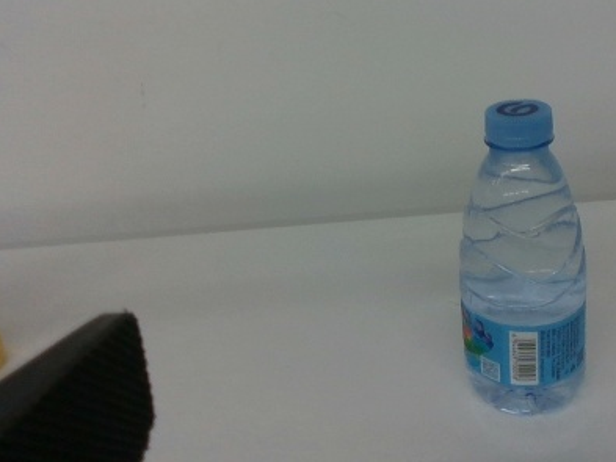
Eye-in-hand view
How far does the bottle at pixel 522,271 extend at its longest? 162 mm
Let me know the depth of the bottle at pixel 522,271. 332 mm
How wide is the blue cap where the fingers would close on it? 30 mm
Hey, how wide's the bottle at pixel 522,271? 58 mm
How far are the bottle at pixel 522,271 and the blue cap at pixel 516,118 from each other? 73 mm
